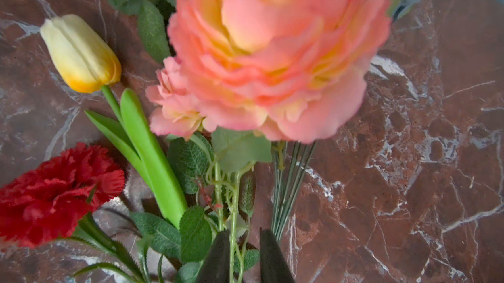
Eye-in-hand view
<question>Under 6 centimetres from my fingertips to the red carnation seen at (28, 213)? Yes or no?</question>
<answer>No</answer>
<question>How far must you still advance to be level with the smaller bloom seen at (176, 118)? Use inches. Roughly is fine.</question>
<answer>It's 1 inch.</answer>
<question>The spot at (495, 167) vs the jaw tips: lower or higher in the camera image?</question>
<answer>The spot at (495, 167) is higher in the camera image.</answer>
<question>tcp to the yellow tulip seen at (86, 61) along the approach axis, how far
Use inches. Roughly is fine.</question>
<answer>2 inches more.</answer>
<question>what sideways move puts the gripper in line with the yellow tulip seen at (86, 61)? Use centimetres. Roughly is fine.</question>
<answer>9 centimetres to the left.</answer>
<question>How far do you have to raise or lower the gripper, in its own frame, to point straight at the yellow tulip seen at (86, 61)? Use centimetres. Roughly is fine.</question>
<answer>Move 7 centimetres up.</answer>
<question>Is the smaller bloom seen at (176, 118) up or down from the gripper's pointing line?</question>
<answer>It's up in the gripper's frame.</answer>
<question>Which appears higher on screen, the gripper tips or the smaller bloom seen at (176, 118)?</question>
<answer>The smaller bloom seen at (176, 118) is higher in the picture.</answer>
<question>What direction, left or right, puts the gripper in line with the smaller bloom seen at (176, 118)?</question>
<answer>Left!</answer>
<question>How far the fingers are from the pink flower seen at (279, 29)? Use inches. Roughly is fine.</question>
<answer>I estimate 3 inches.</answer>
